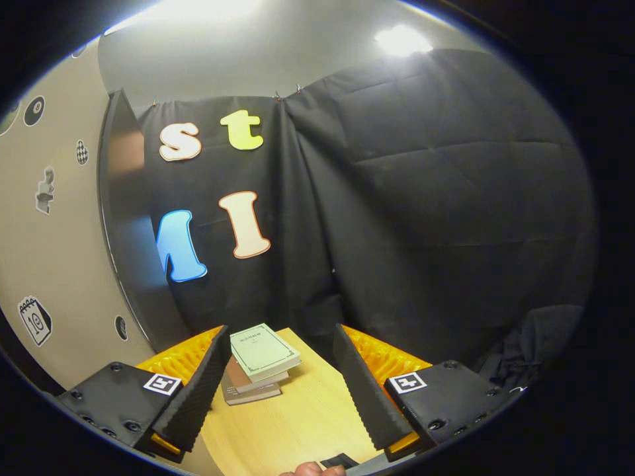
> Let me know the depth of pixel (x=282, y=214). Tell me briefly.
92.7 centimetres.
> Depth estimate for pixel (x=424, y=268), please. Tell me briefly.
Its depth is about 73.3 centimetres.
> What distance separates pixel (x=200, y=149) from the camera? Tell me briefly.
73.0 centimetres.
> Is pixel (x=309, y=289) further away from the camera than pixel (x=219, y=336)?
Yes.
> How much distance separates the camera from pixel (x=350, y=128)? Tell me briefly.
It's roughly 77.4 centimetres from the lens.
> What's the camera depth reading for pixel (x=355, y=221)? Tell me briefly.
Estimated at 84.5 centimetres.
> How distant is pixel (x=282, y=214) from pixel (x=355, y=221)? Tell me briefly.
Looks like 32.2 centimetres.
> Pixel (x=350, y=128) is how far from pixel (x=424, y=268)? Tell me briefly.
Roughly 69.4 centimetres.
